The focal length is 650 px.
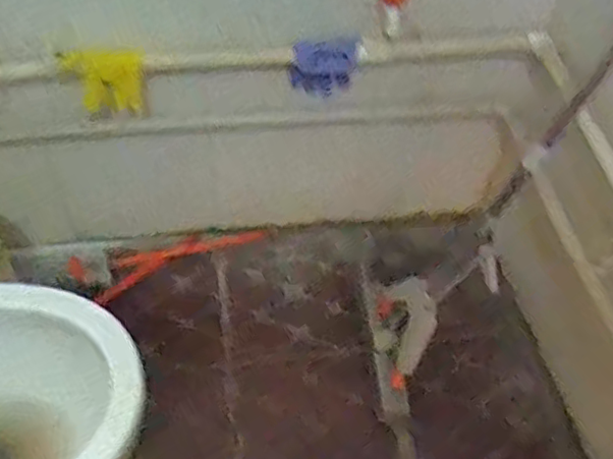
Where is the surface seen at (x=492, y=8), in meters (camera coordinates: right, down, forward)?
(0.330, -0.393, 1.157)

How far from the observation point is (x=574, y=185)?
103.1cm

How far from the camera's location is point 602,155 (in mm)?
945

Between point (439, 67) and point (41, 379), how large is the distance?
931mm

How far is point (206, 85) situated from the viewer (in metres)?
1.15

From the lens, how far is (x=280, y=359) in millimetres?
1263

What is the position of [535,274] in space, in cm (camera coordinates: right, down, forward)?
(42.0, 8.2, 119.0)

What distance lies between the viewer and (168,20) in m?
1.06

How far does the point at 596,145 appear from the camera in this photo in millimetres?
951

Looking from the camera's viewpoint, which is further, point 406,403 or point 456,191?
point 456,191

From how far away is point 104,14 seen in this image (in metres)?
1.04

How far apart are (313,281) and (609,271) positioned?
0.62 m

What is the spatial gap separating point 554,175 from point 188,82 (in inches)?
25.11

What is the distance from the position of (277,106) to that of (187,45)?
199 millimetres

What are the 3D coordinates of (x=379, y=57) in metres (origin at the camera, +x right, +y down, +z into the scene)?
(0.118, -0.280, 1.057)

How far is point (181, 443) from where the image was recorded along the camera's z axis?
1.15 m

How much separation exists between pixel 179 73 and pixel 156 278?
46.7 centimetres

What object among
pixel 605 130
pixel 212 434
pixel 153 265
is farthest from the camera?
pixel 153 265

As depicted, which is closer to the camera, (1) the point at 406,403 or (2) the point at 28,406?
(2) the point at 28,406

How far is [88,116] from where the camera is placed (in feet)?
3.66

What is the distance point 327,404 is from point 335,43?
2.137 ft

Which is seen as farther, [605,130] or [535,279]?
[535,279]

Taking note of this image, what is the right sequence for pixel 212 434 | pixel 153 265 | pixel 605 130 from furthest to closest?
pixel 153 265 > pixel 212 434 > pixel 605 130
